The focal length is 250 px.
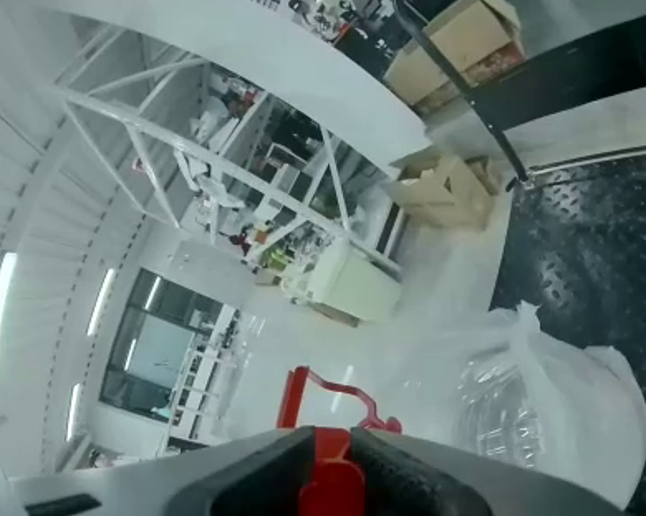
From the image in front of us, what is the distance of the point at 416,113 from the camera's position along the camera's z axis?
1.27 metres

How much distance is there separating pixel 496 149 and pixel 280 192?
0.99 metres

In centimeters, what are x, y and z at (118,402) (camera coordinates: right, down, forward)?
(-519.0, 332.7, 453.5)

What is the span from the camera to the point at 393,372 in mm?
1008

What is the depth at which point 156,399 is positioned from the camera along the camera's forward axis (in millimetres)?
4939

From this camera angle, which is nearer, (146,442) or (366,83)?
(366,83)

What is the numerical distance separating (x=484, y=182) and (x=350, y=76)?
29.43 inches

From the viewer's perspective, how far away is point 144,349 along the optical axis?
5050 millimetres

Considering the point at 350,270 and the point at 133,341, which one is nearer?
the point at 350,270

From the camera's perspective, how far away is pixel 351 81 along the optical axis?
1055 mm

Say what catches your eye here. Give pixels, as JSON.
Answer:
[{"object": "jug", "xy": [549, 394]}]

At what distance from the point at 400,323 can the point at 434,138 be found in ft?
3.04

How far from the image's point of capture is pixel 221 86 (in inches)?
45.86

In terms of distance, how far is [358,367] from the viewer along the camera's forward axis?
1.23 metres

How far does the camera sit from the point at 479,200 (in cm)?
93.4

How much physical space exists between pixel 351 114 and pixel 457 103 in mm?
513

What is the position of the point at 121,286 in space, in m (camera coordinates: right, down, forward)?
(-4.601, 0.474, 4.856)

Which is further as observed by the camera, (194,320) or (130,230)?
(194,320)
